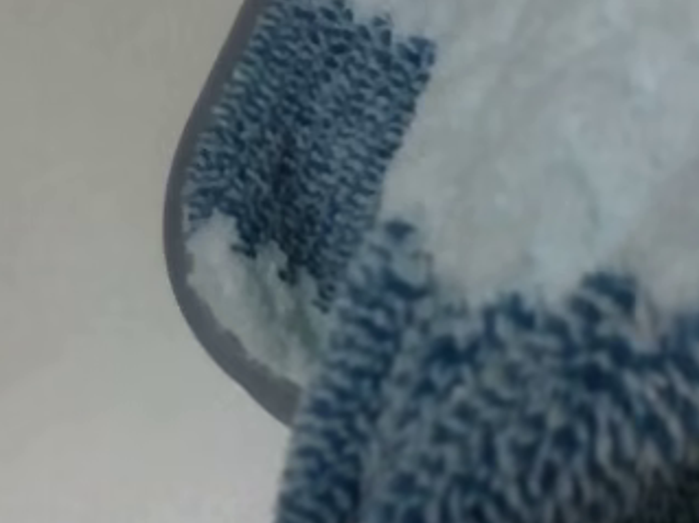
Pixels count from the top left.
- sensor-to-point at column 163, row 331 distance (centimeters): 24.1
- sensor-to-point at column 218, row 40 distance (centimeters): 23.9
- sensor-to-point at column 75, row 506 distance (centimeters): 24.4
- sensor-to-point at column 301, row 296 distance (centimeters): 19.5
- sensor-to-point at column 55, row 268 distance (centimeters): 24.5
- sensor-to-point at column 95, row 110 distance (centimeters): 24.3
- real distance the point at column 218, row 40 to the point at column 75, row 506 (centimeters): 8.9
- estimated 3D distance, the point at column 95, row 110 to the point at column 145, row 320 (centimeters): 3.9
